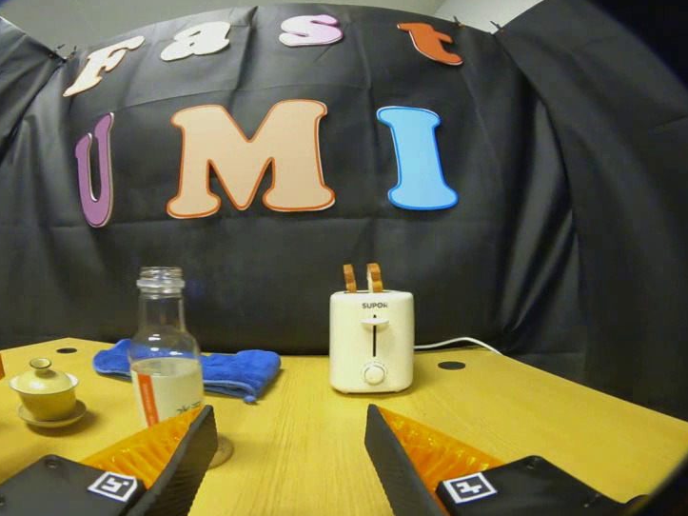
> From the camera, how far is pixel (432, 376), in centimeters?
It's roughly 51.2 cm from the lens.
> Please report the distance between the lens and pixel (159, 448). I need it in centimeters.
I'd say 7.8 cm.
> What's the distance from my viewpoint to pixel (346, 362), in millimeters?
The depth is 432 mm.
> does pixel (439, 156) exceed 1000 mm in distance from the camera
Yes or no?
no
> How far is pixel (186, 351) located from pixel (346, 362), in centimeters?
27.1 cm
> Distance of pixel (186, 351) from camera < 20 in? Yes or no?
yes
